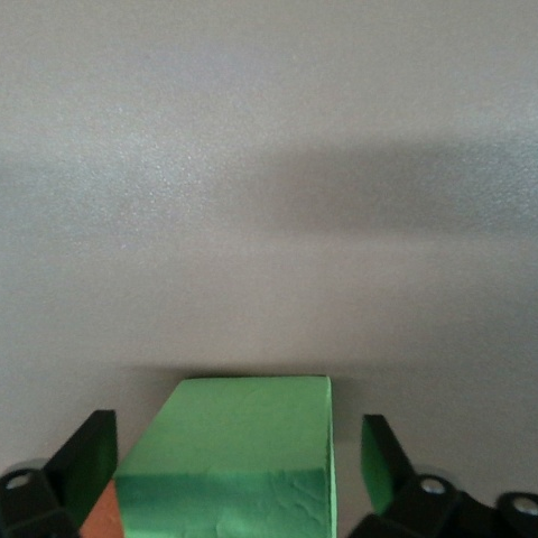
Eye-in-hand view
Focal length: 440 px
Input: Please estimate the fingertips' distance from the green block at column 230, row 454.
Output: roughly 42 mm
